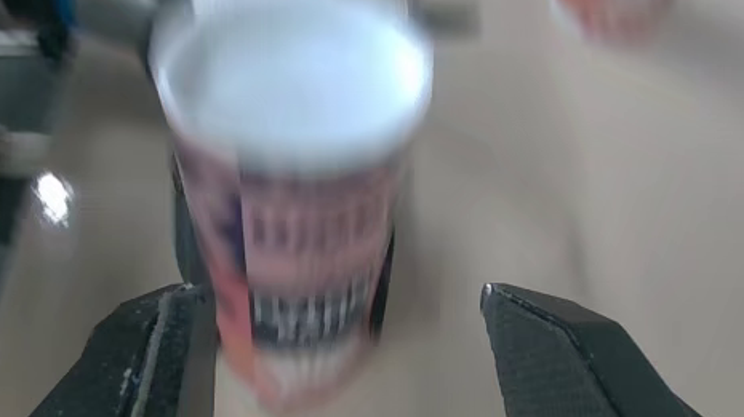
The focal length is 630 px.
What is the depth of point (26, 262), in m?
0.29
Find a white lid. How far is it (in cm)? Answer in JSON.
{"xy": [303, 72], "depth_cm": 15.6}
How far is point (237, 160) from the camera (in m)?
0.14
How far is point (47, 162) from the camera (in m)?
0.32
